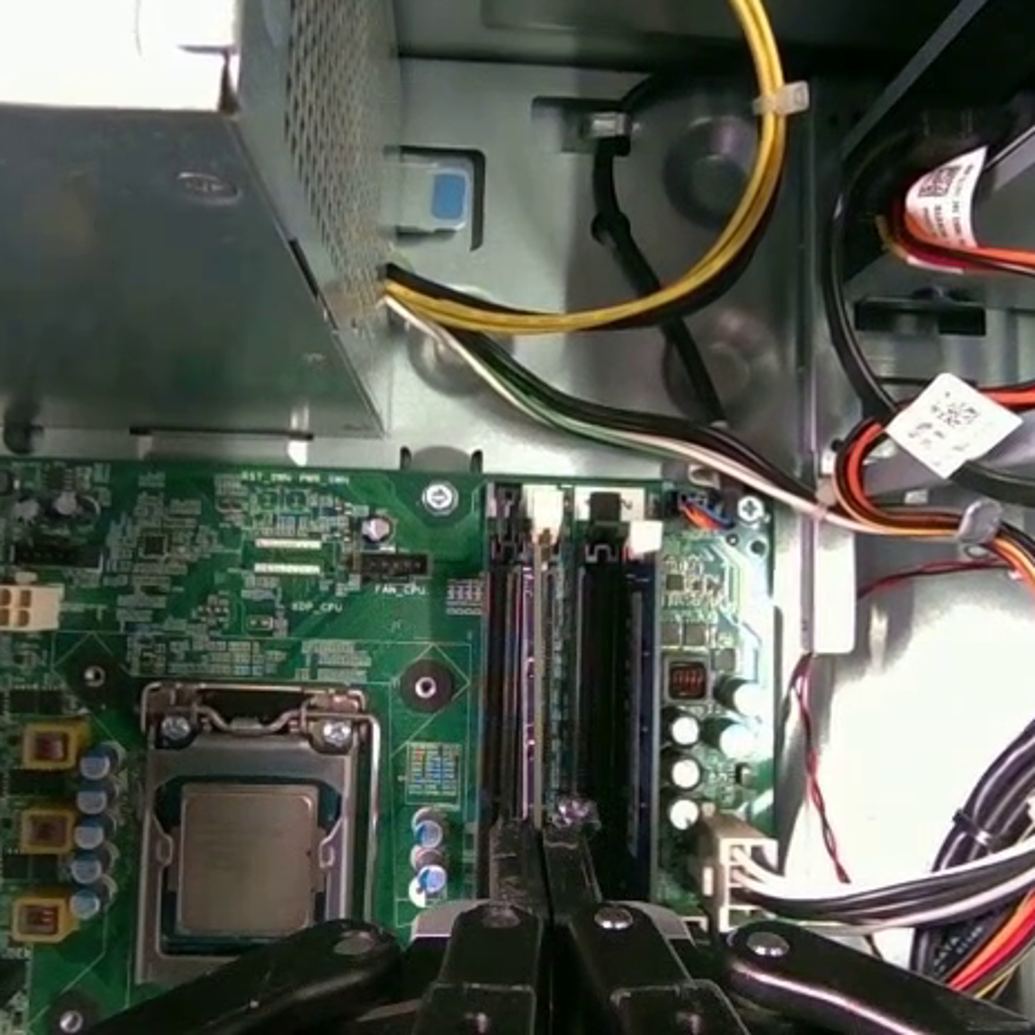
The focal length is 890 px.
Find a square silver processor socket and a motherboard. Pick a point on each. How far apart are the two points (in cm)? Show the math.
Square silver processor socket: at (247, 850), depth ≈ 19.3 cm
Motherboard: at (121, 723), depth ≈ 19.9 cm
Difference in the image plane ≈ 4.0 cm
Depth difference = 19.9 − 19.3 = 0.6 cm
Distance = √(difference in the image plane² + depth difference²) = √(4.0² + 0.6²) = 4.0 cm
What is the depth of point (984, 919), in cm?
15.5
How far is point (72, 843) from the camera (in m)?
0.191
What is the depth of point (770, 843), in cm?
18.1
